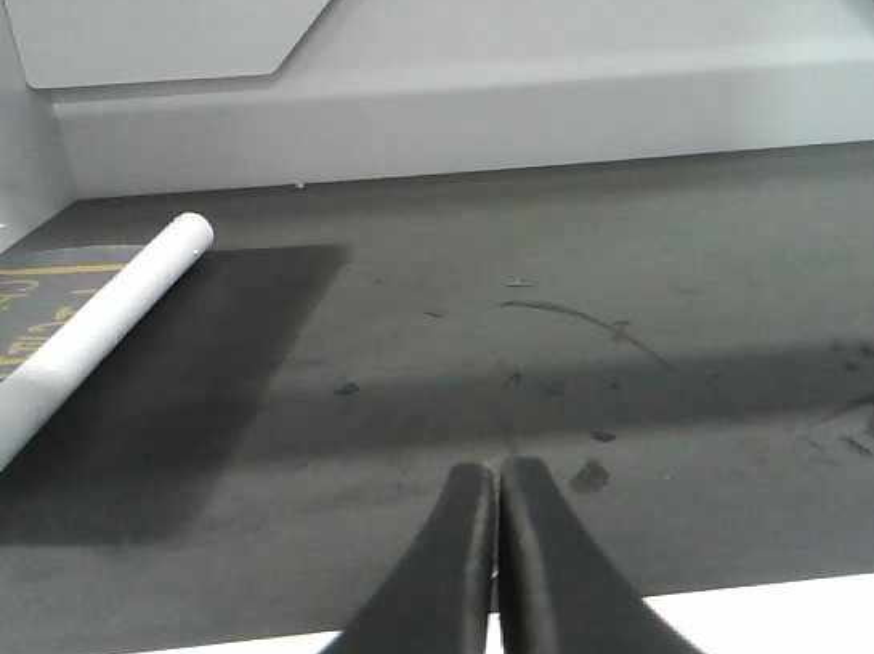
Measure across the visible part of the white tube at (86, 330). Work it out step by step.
Actual size ≈ 3.1 cm
Edge pixels: (73, 317), (109, 351)
Size in the image = √((109 − 73)² + (351 − 317)²) = 50 px
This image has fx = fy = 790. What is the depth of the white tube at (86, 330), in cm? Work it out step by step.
Distance = focal length × actual size ÷ size in the image = 790 × 3.1 ÷ 50 = 49.0 cm
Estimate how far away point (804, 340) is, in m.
0.52
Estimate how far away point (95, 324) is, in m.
0.53
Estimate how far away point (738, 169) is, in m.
0.92
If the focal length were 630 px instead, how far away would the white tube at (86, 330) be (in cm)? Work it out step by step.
Distance = focal length × actual size ÷ size in the image = 630 × 3.1 ÷ 50 = 39.1 cm
